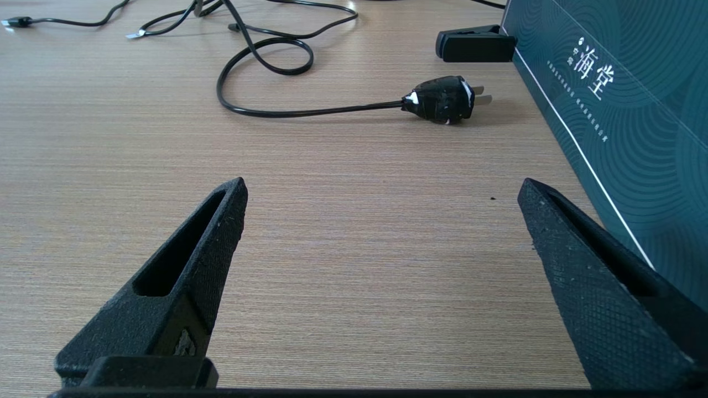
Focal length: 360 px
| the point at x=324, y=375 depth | 13.1 centimeters |
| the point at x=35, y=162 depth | 22.7 centimeters |
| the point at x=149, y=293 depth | 7.4 centimeters |
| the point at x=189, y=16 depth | 39.6 centimeters |
